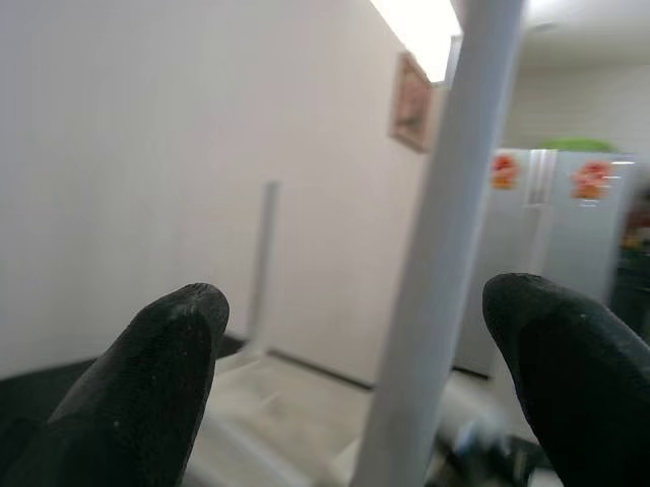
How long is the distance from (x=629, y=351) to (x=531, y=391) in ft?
0.066

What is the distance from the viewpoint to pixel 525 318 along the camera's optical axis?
8.2cm

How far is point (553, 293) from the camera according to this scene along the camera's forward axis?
0.081 m

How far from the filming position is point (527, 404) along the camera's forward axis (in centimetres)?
8.1

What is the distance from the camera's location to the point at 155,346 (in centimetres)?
7.0

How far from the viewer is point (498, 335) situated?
0.094 m

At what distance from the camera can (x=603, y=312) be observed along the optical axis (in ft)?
0.236

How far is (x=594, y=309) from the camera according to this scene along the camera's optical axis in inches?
2.85

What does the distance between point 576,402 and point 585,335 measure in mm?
11

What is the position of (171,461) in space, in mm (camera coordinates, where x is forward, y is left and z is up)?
(69, 26, -36)

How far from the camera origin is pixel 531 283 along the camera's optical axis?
0.088 meters

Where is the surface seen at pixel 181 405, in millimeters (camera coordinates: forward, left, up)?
(72, 26, -28)
